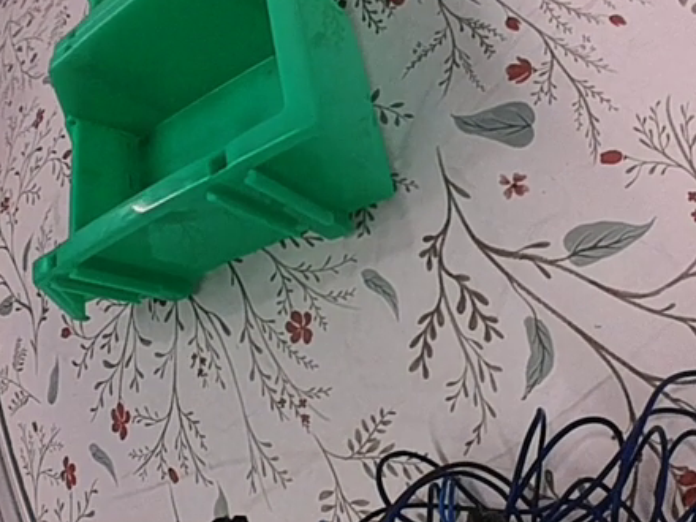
estimated depth of the surface at (631, 312): 6.3 inches
depth of the surface at (54, 255): 7.4 inches
the surface at (587, 366) to the surface at (680, 356) dist: 1.3 inches
the surface at (601, 117) camera depth: 7.1 inches
the surface at (680, 356) distance to camera: 5.9 inches
